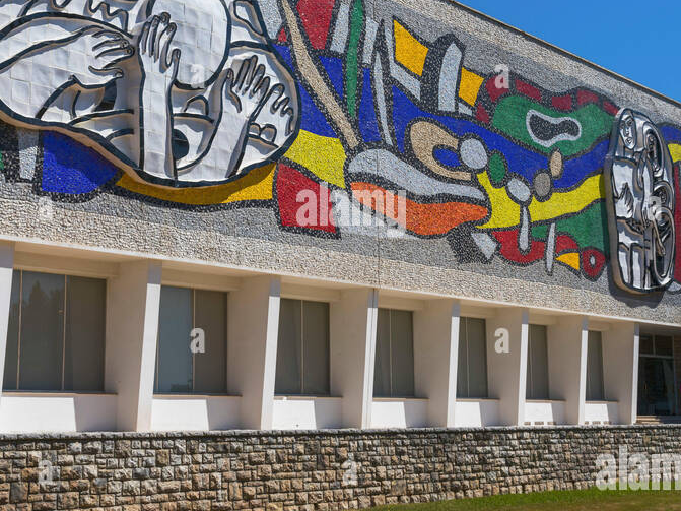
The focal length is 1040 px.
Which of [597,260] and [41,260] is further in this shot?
[597,260]

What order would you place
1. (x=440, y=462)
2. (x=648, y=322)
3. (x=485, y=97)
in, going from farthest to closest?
(x=648, y=322), (x=485, y=97), (x=440, y=462)

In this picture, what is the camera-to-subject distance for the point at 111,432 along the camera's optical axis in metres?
16.5

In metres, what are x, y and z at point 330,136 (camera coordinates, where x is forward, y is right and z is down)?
(21.85, -0.21, -2.49)

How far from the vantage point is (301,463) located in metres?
17.9

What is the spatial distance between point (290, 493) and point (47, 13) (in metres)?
8.94

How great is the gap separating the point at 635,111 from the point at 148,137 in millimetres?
19561

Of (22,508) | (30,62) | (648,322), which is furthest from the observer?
(648,322)

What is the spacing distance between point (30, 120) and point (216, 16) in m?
4.64

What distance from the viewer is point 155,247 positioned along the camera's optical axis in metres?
18.5

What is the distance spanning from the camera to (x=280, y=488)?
57.3 ft

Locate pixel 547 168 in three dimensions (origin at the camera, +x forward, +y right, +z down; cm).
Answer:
(2826, 564, -238)

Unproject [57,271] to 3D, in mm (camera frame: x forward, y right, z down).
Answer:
(18490, -5017, 287)

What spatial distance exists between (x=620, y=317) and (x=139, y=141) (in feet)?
57.7

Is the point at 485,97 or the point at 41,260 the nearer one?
the point at 41,260

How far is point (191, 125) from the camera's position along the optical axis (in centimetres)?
1905

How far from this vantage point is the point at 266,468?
56.8ft

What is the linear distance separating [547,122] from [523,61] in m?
1.83

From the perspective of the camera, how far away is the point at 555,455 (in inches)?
883

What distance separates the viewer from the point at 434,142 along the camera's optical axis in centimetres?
2454

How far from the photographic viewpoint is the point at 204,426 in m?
19.9

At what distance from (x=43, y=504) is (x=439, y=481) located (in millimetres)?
8313

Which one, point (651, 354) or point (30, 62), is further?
point (651, 354)
